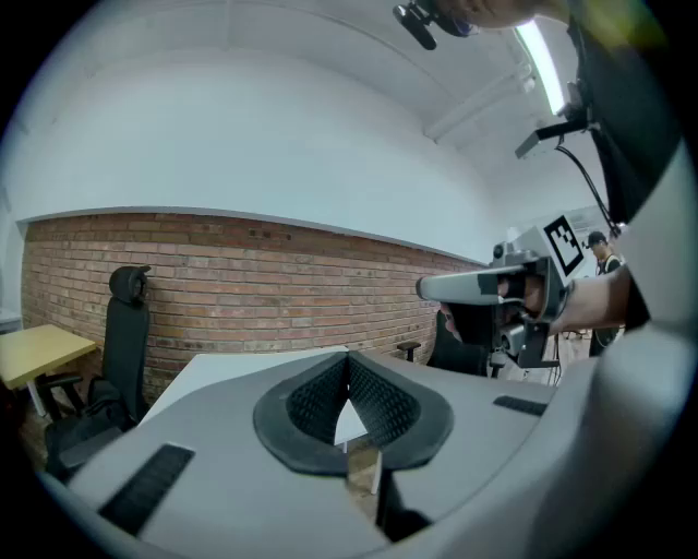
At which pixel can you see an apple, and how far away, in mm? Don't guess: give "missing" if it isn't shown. missing
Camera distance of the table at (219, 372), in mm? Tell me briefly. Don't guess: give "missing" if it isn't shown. I'd estimate 500 mm.
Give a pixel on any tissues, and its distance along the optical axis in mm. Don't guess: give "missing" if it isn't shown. missing
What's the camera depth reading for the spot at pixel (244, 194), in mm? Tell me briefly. Close to 630 mm.
